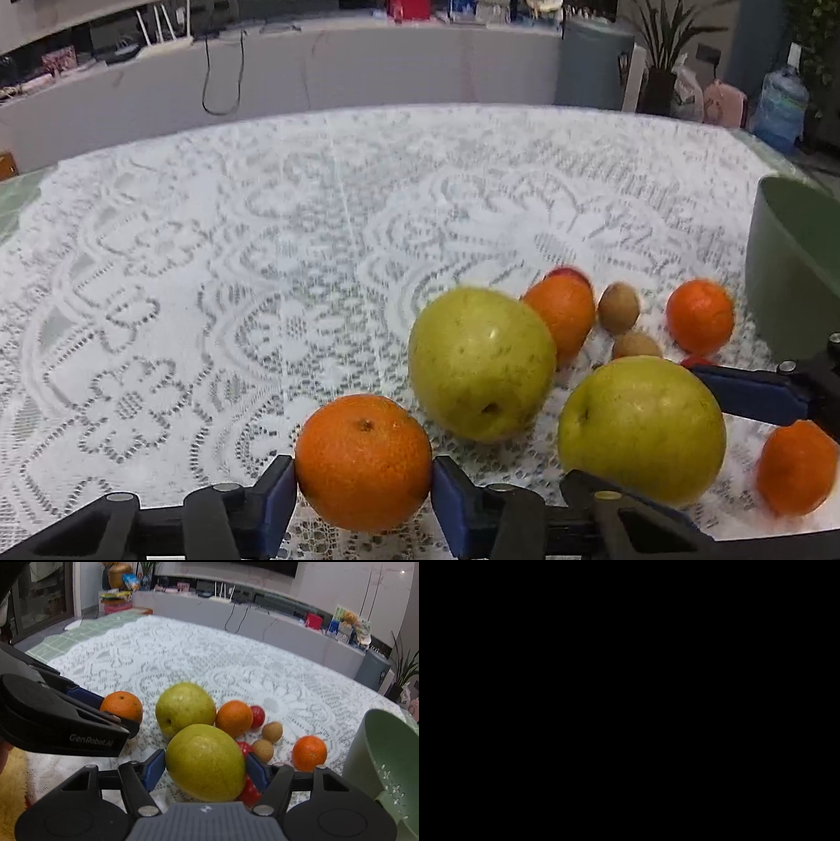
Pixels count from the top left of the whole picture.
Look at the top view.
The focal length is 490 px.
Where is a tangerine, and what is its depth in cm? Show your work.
Position in the image: (364, 463)
Endpoints: (295, 463), (432, 463)
Size in pixels = 432 − 295 = 137 px
Actual size ≈ 4.1 cm
Distance = focal length × actual size ÷ size in pixels = 490 × 4.1 ÷ 137 = 14.7 cm
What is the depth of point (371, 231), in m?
0.325
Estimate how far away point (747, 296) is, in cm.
24.5
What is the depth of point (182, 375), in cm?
24.3
